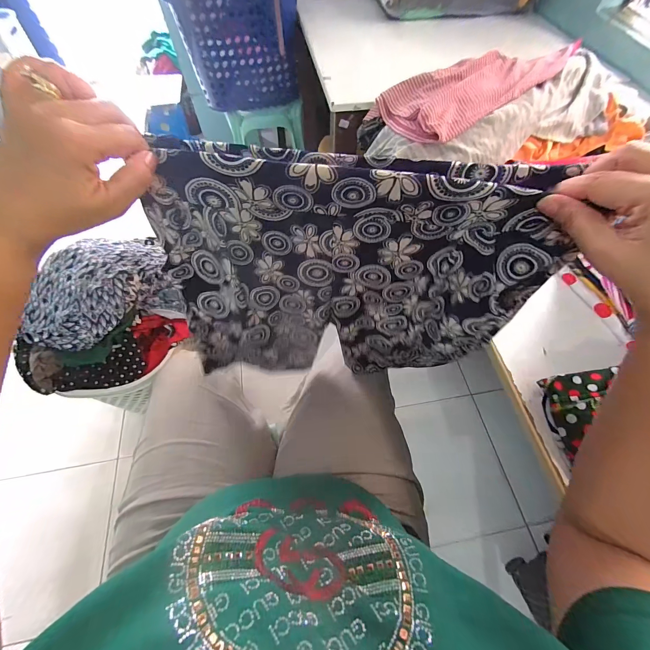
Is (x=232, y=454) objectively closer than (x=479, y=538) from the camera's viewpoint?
Yes

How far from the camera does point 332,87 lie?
3.790 ft

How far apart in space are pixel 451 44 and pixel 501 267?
45.38 inches

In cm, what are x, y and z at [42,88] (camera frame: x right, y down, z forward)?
(-20.1, -16.8, 21.8)

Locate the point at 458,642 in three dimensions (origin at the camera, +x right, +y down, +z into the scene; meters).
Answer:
(0.089, 0.211, 0.204)

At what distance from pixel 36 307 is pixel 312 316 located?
0.61m

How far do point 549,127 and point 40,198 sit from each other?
2.497 ft

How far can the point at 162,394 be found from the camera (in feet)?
1.86

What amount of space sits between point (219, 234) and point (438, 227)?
0.22 m

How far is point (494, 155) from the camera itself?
550 millimetres

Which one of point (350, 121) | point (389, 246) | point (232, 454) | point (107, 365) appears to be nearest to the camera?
point (389, 246)

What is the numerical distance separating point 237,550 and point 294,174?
306mm

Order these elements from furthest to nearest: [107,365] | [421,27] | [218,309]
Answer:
[421,27], [107,365], [218,309]

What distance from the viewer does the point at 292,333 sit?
49.0 cm

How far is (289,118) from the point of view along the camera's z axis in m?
1.22

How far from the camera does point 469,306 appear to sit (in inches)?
13.72

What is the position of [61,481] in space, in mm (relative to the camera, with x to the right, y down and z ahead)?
(-744, 441, 865)

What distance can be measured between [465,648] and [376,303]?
32.4 cm

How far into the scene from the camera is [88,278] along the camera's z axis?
2.034ft

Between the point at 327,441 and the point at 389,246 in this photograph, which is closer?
the point at 389,246

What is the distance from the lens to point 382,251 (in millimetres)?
330

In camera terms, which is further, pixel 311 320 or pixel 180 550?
pixel 311 320

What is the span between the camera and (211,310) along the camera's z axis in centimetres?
43.6
